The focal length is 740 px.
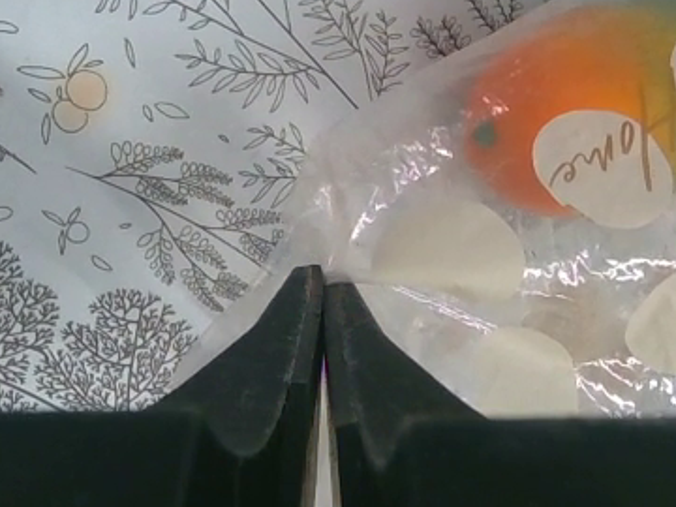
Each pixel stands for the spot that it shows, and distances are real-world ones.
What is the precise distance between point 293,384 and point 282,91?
0.127 meters

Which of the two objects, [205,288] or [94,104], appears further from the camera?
[205,288]

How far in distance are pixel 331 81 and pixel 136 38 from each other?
5.6 centimetres

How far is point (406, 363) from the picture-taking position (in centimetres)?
9.6

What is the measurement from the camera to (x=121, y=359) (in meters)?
0.206

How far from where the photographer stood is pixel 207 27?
0.610 feet

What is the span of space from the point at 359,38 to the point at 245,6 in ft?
0.116

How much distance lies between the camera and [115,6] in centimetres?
17.4

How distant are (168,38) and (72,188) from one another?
45 millimetres

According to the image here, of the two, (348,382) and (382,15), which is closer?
(348,382)

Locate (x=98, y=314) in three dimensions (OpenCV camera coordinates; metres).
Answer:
(-0.064, 0.016, 0.199)

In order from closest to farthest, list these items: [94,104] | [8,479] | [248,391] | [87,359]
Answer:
[8,479], [248,391], [94,104], [87,359]

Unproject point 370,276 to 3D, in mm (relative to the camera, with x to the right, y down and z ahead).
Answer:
(7, 5, 161)

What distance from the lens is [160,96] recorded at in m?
0.187

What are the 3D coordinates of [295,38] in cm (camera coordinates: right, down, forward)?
(-1.2, -5.9, 19.8)

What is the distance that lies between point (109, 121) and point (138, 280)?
0.044 meters

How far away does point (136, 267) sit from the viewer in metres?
0.199

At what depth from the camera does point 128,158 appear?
0.188 meters

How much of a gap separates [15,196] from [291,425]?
132 millimetres

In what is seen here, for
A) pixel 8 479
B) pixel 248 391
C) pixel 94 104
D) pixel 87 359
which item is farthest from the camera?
pixel 87 359

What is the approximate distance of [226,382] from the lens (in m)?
0.089

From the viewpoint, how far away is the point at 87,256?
0.192 meters

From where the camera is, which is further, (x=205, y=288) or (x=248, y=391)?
(x=205, y=288)
